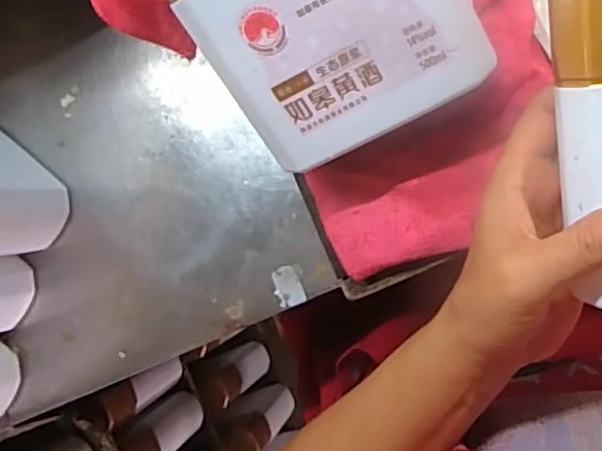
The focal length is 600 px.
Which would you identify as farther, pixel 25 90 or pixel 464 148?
pixel 25 90

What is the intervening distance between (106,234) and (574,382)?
0.985 feet

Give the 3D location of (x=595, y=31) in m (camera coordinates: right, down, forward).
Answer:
(0.104, -0.069, 0.190)

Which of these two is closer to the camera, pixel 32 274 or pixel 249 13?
pixel 249 13

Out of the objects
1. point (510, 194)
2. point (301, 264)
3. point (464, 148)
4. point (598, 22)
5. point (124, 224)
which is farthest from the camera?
point (124, 224)

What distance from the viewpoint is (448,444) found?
29.9 cm

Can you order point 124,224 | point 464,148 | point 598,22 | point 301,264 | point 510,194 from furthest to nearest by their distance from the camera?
point 124,224, point 301,264, point 464,148, point 510,194, point 598,22

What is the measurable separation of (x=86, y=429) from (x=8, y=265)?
10.02 inches

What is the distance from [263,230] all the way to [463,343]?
0.16m

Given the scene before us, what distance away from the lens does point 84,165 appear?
42.2 cm

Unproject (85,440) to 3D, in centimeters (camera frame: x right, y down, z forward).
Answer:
(-18.5, 19.0, 62.7)

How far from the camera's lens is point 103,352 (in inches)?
16.92

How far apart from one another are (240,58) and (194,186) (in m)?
0.15

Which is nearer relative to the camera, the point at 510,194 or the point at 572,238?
the point at 572,238

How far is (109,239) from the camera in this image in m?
0.42

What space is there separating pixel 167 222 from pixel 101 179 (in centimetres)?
5.4

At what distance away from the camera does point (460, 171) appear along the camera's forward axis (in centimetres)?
28.6

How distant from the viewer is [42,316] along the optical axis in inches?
17.57

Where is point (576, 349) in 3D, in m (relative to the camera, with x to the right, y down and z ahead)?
(0.179, 0.081, 0.369)

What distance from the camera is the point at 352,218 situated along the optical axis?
1.001 feet

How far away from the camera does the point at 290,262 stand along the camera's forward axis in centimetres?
37.7

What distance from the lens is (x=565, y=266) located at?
20.7 cm

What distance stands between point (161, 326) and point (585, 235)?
0.929 ft
